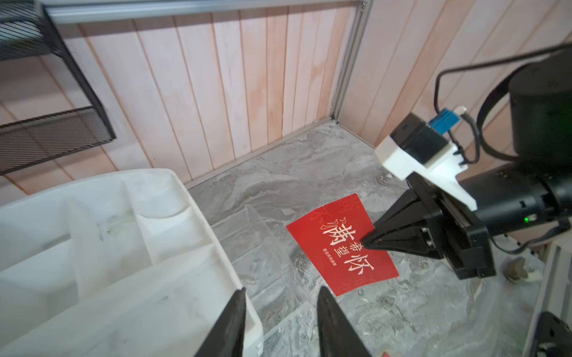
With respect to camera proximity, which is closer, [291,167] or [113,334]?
[113,334]

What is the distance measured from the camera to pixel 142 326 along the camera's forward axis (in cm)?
18.7

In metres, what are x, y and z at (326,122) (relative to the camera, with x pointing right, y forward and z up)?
(0.183, 0.798, 0.224)

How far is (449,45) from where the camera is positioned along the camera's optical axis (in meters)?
0.505

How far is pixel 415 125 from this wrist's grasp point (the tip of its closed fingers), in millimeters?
152

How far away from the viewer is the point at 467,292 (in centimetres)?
42.1

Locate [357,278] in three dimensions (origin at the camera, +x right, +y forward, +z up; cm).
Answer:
(9.0, 23.8, -10.6)

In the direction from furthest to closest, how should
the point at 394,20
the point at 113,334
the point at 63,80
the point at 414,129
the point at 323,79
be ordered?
the point at 323,79, the point at 394,20, the point at 63,80, the point at 113,334, the point at 414,129

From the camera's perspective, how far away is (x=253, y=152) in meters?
0.675

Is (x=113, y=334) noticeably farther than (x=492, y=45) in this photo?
No

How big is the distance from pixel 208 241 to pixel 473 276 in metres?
0.267

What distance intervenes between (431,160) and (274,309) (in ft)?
1.165

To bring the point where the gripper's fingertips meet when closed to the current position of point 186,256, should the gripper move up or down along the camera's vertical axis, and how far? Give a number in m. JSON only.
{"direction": "down", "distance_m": 0.024}

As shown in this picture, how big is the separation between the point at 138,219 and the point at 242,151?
44.6 cm

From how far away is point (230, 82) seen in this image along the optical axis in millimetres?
503

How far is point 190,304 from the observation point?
0.201 meters

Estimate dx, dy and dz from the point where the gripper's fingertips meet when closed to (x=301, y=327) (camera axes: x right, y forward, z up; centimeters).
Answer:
(3.8, 27.1, -19.7)

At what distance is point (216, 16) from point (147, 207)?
382 mm

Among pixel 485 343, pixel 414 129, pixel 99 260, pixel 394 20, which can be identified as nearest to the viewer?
pixel 414 129

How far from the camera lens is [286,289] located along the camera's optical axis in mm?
405

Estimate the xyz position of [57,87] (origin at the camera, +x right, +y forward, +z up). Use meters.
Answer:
(-0.360, 0.322, 0.145)

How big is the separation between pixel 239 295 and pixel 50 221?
0.251 m

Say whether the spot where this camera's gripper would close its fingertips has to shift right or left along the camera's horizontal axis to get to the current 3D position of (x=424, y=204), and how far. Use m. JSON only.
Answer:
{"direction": "right", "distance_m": 0.144}

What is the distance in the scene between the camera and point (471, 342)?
367mm

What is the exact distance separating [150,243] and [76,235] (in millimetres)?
66

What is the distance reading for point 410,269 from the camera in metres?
0.444
